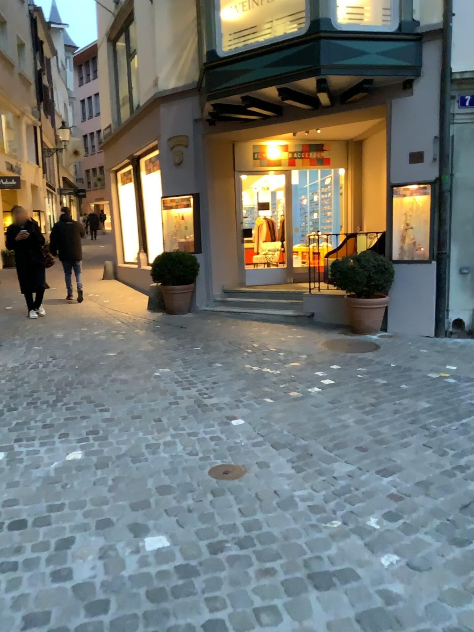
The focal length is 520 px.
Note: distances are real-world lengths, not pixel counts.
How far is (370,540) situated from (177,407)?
2.02 meters

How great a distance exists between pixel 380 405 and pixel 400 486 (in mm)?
1320

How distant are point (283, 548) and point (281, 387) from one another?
7.51ft

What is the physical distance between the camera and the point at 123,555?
6.94 feet

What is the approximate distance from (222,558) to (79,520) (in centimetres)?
71

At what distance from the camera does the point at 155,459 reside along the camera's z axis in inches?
119

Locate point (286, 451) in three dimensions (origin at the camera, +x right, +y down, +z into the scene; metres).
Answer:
(0.31, 0.87, 3.14)

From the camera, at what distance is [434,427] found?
138 inches

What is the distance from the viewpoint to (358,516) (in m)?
2.41

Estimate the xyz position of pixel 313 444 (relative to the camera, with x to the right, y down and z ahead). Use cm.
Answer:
(49, 85, 325)

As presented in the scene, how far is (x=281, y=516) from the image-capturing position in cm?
242

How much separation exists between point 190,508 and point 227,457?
24.1 inches

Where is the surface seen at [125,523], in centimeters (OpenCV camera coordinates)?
(-50, 97, 235)

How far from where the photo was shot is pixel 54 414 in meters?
3.77

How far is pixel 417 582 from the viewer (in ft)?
6.36

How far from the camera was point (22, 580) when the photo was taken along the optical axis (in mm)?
1962

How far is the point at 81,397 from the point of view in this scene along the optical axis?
164 inches
